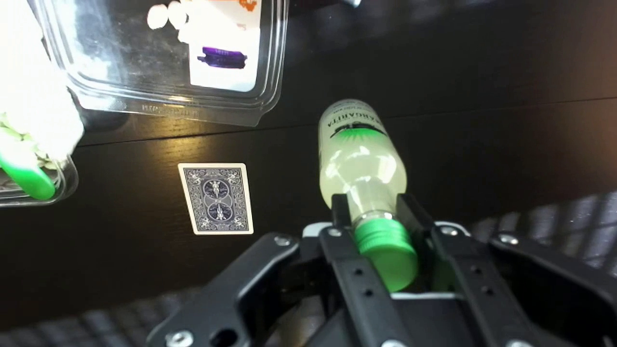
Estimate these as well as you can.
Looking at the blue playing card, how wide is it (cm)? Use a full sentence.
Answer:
The breadth of the blue playing card is about 6.3 cm.
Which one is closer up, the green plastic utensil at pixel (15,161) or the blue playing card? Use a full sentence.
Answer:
Of the two, the green plastic utensil at pixel (15,161) and the blue playing card, the one nearest the camera is the green plastic utensil.
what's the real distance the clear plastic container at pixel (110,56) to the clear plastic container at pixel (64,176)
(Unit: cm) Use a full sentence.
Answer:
From the clear plastic container at pixel (110,56) to the clear plastic container at pixel (64,176) it is 9.7 cm.
